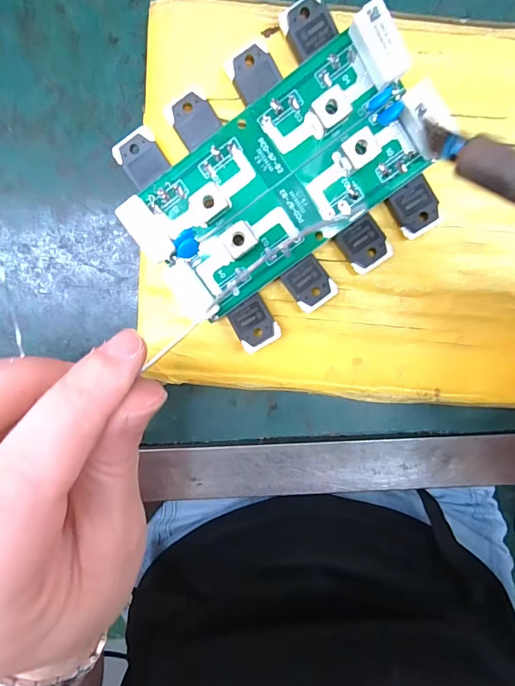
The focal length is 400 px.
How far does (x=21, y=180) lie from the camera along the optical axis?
16.4cm

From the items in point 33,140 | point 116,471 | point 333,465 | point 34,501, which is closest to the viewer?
point 34,501

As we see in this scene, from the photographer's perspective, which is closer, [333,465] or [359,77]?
[359,77]

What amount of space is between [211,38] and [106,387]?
0.131 meters

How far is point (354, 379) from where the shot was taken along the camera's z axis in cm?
16.7

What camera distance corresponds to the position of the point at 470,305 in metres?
0.165

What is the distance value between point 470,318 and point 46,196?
7.11 inches

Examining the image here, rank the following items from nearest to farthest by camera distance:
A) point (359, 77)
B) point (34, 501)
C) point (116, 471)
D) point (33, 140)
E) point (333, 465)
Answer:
point (34, 501) < point (116, 471) < point (359, 77) < point (33, 140) < point (333, 465)

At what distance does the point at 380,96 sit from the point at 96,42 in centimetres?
11.2

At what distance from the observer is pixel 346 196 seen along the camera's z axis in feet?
0.487

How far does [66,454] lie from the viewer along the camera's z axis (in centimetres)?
9.1

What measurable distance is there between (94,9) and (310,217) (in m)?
0.118

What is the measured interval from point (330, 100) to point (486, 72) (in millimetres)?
65

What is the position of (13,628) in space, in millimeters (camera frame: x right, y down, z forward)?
(-59, 69, 94)

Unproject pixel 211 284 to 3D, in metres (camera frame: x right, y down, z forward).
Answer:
(-0.017, -0.022, 0.153)

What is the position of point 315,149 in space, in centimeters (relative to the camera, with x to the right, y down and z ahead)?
(2.0, -6.9, 14.5)

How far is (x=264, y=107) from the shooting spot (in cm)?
14.2

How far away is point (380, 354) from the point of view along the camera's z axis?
166 mm

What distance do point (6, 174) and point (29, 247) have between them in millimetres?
30

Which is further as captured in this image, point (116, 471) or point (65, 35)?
point (65, 35)

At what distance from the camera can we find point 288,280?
0.155 meters

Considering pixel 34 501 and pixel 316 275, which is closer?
pixel 34 501

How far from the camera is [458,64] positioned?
15.1 cm
